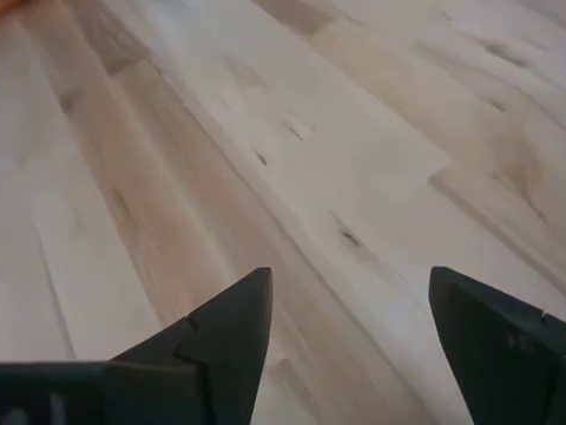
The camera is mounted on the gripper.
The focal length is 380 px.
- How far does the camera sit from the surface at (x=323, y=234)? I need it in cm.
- Roughly 19.7 centimetres.
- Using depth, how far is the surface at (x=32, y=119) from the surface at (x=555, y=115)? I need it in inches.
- Roughly 14.2 inches.
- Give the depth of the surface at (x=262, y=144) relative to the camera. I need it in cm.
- Roughly 23.9 centimetres.
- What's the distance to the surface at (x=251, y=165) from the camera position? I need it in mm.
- Roughly 232 millimetres.
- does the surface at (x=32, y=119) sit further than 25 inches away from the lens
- No.
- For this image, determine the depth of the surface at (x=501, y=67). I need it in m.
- Roughly 0.223 metres.
